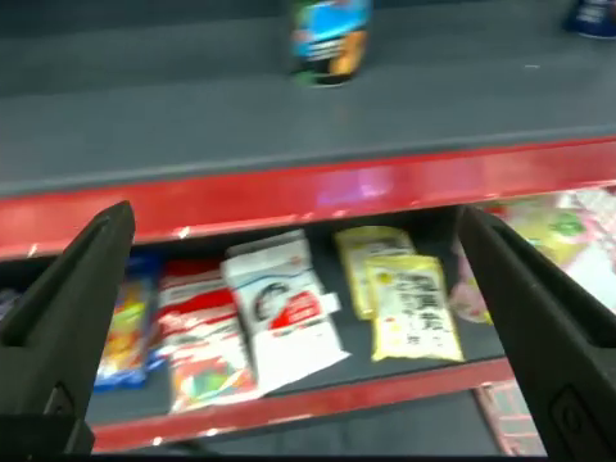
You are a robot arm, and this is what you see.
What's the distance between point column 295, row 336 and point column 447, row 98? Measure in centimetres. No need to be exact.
40 cm

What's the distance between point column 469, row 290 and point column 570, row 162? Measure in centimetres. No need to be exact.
36 cm

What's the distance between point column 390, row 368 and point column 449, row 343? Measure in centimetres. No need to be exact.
10 cm

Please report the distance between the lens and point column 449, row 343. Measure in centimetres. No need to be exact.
66 cm

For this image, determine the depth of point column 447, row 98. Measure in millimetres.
368 mm

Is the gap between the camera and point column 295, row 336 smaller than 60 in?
yes

